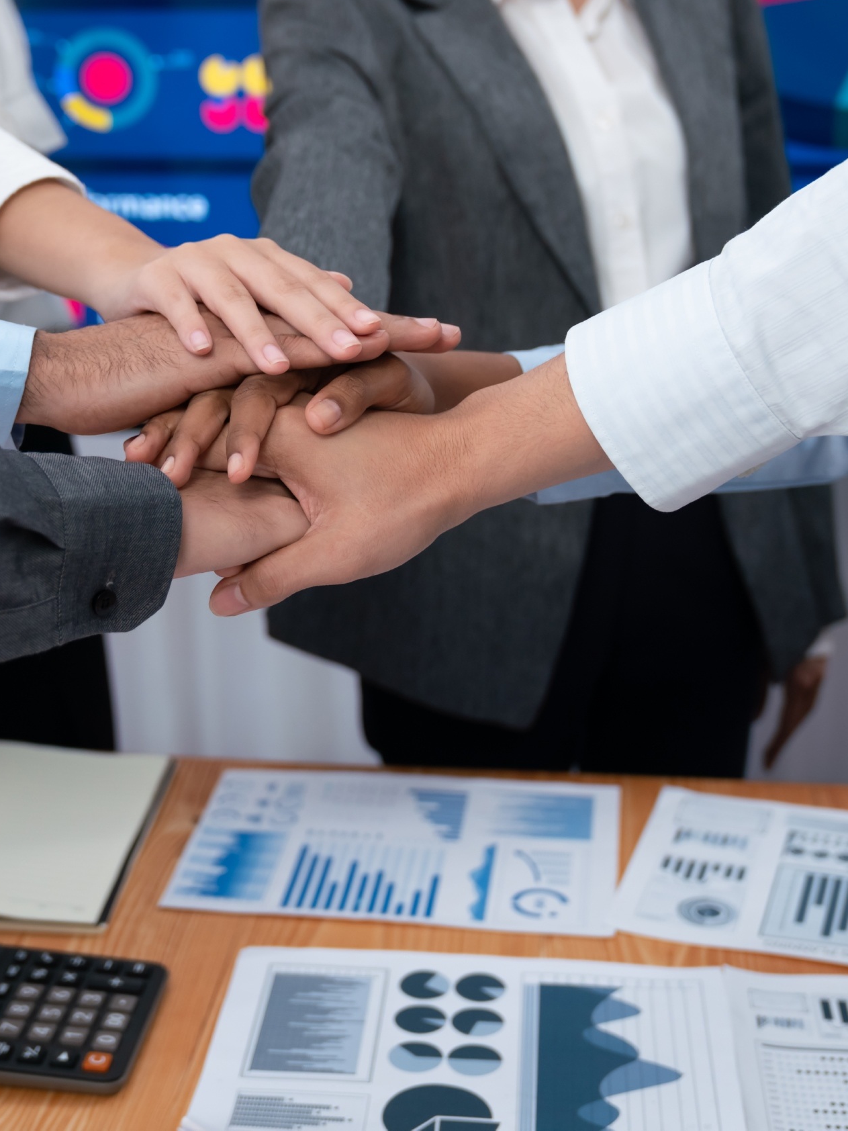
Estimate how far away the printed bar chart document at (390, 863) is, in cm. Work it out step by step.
Edges: (191, 834), (617, 863)
True size ≈ 35.1 cm
Size in pixels = √((617 − 191)² + (863 − 834)²) = 427 px
Focal length ≈ 1400 px
Distance from the camera = focal length × true size ÷ size in pixels = 1400 × 35.1 ÷ 427 = 115.1 cm
